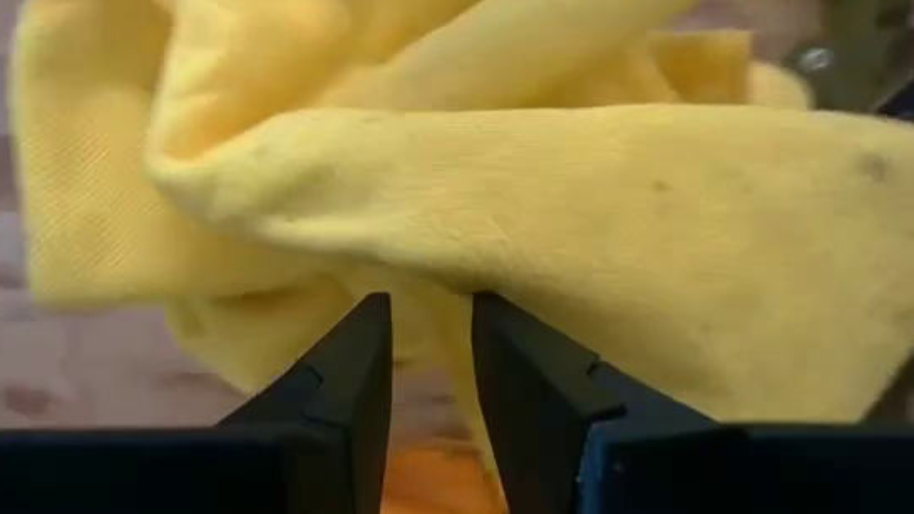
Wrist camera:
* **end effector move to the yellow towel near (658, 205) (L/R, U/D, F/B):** right: 4.6 cm; up: 1.9 cm; forward: 1.1 cm
